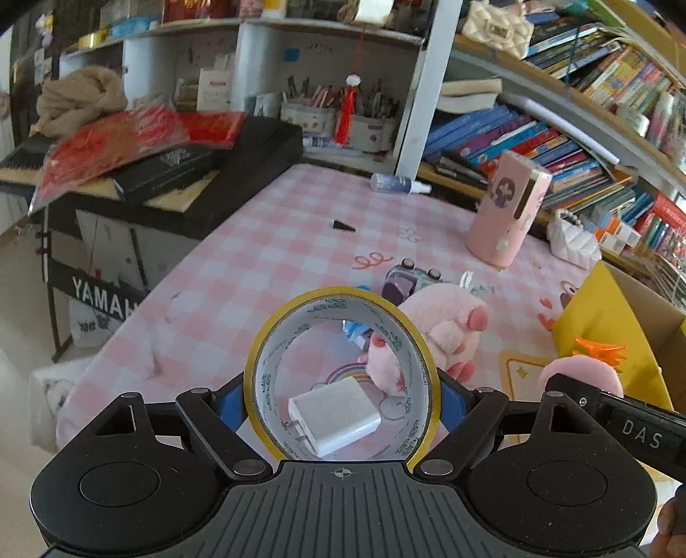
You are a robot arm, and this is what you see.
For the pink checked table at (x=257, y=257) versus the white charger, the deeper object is the pink checked table.
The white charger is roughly 55 millimeters across.
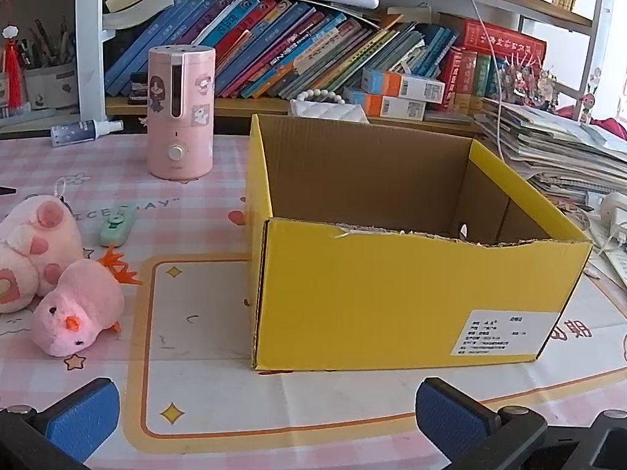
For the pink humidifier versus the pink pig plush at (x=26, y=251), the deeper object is the pink humidifier.
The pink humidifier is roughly 80 millimeters across.
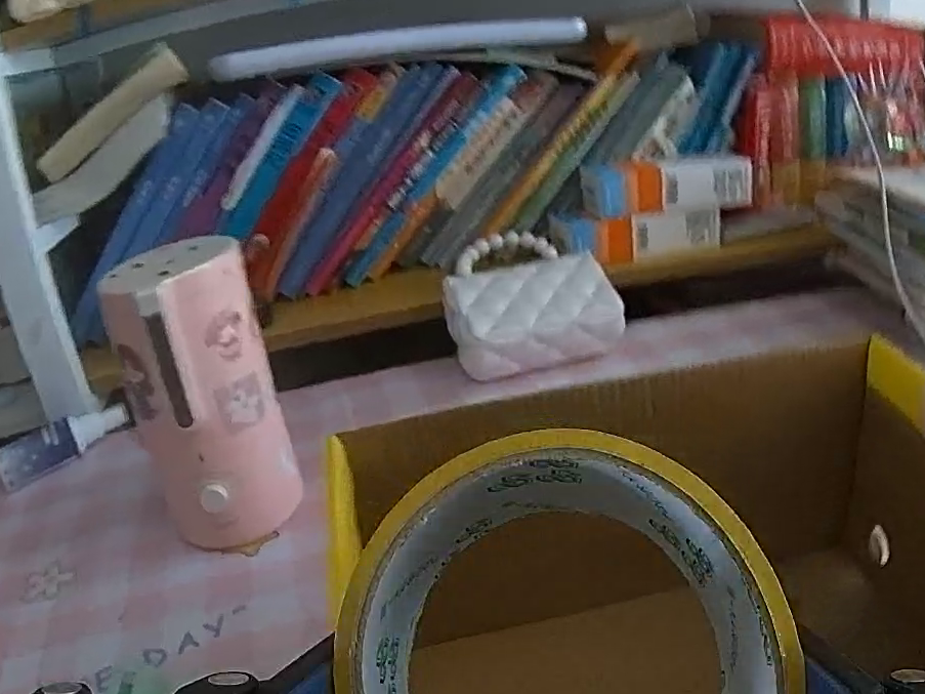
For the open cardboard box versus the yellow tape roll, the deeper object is the open cardboard box.
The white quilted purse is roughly 127 millimeters across.
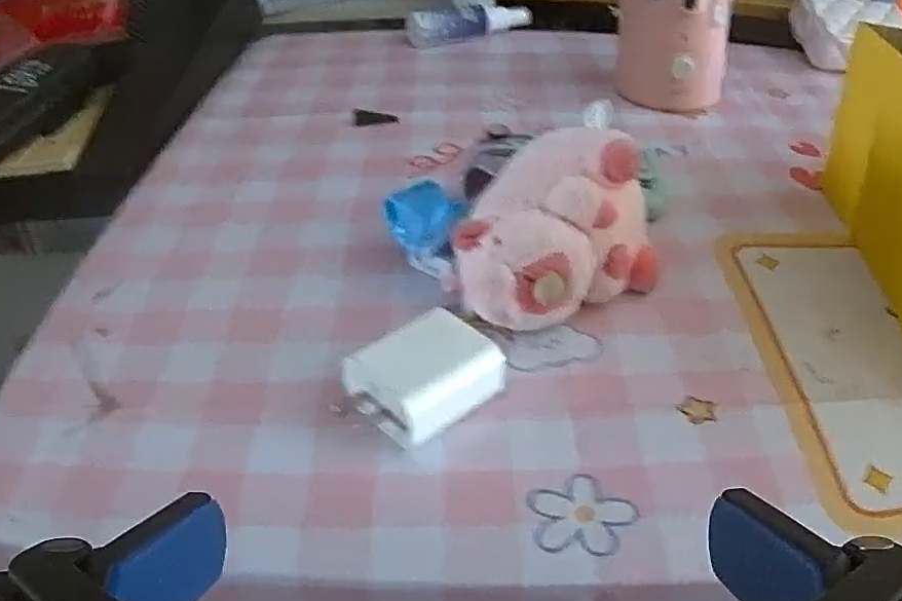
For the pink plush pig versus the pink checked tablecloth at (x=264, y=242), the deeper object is the pink checked tablecloth.
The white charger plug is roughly 59 millimeters across.
